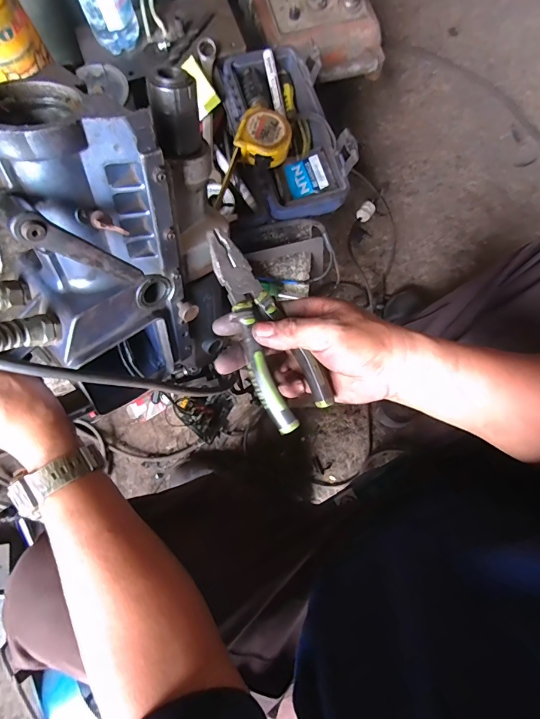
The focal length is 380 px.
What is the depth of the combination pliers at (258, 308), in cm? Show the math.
Opposite edges: (215, 227), (328, 407)
Actual size across the view: about 17.6 cm
Size in pixels = sqrt((328 - 215)^2 + (407 - 227)^2) = 213 px
Distance from the camera = focal length * actual size / size in pixels = 380 * 17.6 / 213 = 31.4 cm
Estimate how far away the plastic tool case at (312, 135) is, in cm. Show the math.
Opposite edges: (267, 48), (323, 215)
Actual size across the view: about 25.9 cm
Size in pixels = sqrt((323 - 267)^2 + (215 - 48)^2) = 176 px
Distance from the camera = focal length * actual size / size in pixels = 380 * 25.9 / 176 = 55.9 cm
